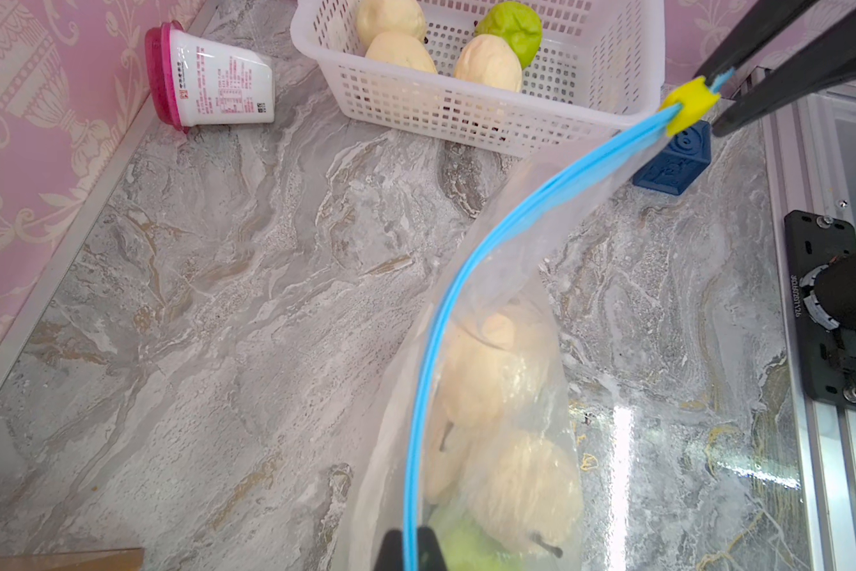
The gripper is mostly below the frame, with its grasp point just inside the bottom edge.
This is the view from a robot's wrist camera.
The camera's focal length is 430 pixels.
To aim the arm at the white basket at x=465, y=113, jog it two inches right and two inches up.
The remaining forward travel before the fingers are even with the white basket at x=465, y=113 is sixteen inches.
